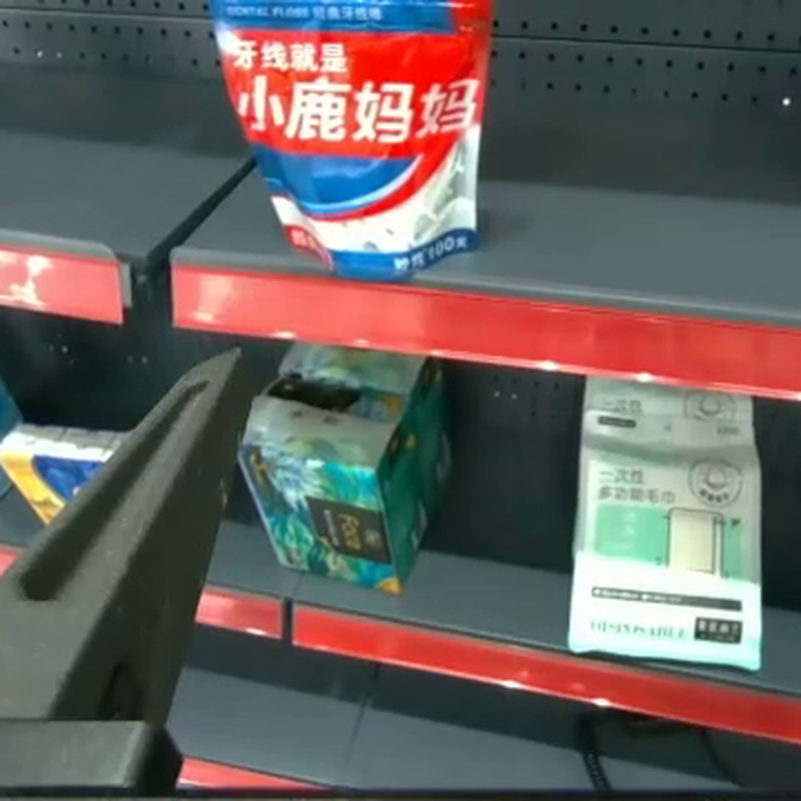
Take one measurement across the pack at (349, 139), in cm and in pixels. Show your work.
True size ≈ 13.6 cm
Edge pixels: (248, 139), (479, 139)
Size in pixels = 479 − 248 = 231 px
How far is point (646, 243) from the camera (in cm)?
46.8
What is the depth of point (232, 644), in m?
1.205
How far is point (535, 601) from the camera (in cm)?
77.0
